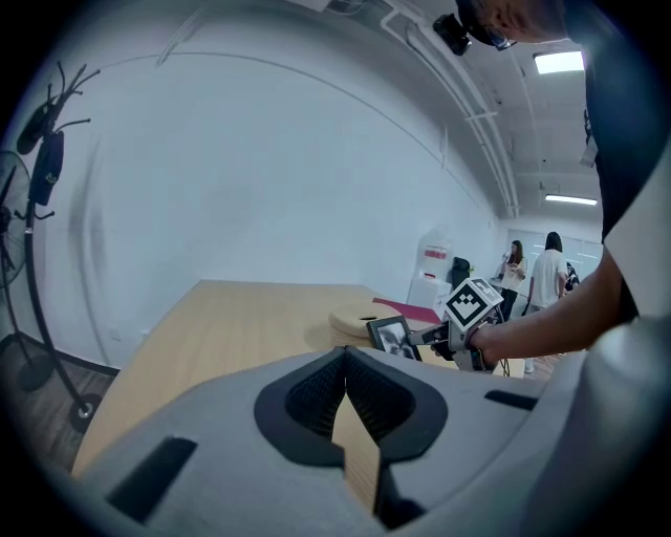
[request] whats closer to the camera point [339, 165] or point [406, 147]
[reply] point [339, 165]
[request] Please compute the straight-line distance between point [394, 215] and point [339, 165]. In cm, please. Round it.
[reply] 57
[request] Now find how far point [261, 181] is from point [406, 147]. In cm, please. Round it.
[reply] 122
